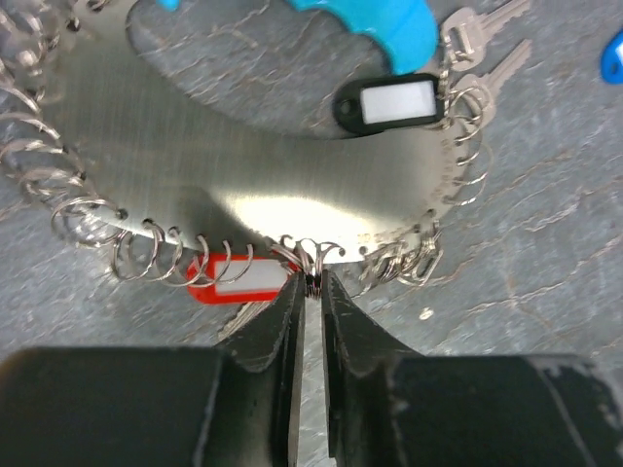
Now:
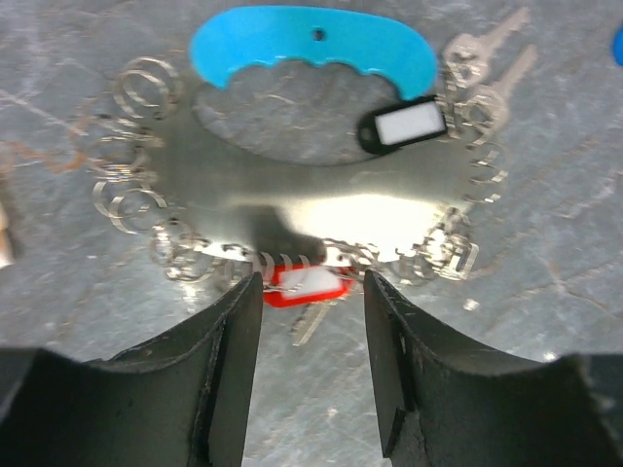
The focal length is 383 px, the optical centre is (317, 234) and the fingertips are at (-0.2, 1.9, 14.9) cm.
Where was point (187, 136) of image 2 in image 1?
[112, 63]
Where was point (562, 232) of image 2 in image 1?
[524, 245]
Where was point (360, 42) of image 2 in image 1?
out of view
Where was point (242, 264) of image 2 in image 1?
[167, 246]
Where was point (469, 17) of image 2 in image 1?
out of view
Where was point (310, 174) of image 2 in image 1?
[269, 143]
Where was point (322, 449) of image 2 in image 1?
out of view
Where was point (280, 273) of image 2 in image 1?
[216, 263]
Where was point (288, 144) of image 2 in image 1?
[246, 99]
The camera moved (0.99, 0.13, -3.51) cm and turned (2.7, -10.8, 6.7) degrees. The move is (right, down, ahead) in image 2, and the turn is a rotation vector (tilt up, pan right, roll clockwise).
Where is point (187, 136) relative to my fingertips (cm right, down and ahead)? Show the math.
In image 1: (112, 63)
Lens distortion: small
With the camera's turn undone = (112, 63) rotated by (-2.7, 10.8, -6.7) degrees = (185, 115)
Shift in y = 115 - 136 = -21 px
Pixels from centre = 115 - 234 = -119 px
Depth = (focal length * move down - pixels from centre * move ahead) / shift = (383 * 0.13 - (-119) * (-3.51)) / (-21) = (49.79 - 417.69) / (-21) = -367.9 / (-21) = 17.5 cm
Right of the camera = (x - centre x) * depth / focal length = (187 - 317) * 17.5 / 383 = -5.9 cm
Down from the camera = (y - centre y) * depth / focal length = (136 - 234) * 17.5 / 383 = -4.5 cm
Offset = (right, down, depth) - fingertips = (-5.9, -4.5, 17.5) - (-0.2, 1.9, 14.9) = (-5.7, -6.4, 2.6) cm
If I closed now, would that point be between the fingertips? no
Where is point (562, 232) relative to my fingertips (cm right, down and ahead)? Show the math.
In image 1: (524, 245)
Lens distortion: small
With the camera's turn undone = (524, 245) rotated by (-2.7, 10.8, -6.7) degrees = (630, 234)
Shift in x = 630 - 562 = 68 px
Pixels from centre = 630 - 317 = 313 px
Depth = (focal length * move right - pixels from centre * move ahead) / shift = (383 * 0.99 - 313 * (-3.51)) / 68 = (379.17 - (-1098.63)) / 68 = 1477.8 / 68 = 21.7 cm
Right of the camera ≈ 14.0 cm
Down from the camera ≈ -0.2 cm
Offset = (right, down, depth) - fingertips = (14.0, -0.2, 21.7) - (-0.2, 1.9, 14.9) = (14.2, -2.1, 6.8) cm
If I closed now, would that point be between the fingertips? no
